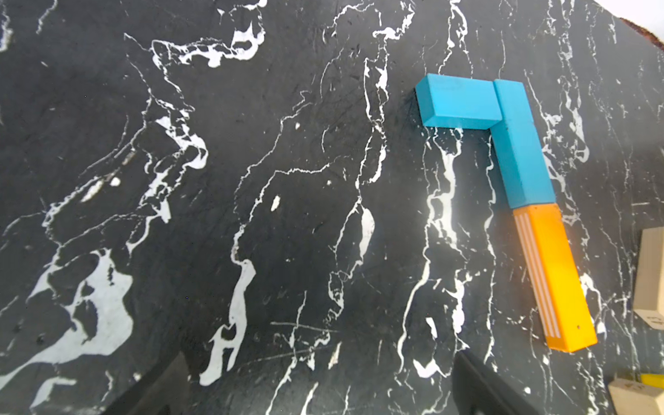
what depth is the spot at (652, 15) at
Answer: 36.9 centimeters.
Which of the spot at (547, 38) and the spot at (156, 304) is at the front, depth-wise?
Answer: The spot at (156, 304).
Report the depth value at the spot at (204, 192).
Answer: 14.1 centimeters.
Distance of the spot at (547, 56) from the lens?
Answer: 27.5 centimeters.
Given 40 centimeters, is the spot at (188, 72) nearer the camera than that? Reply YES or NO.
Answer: YES.
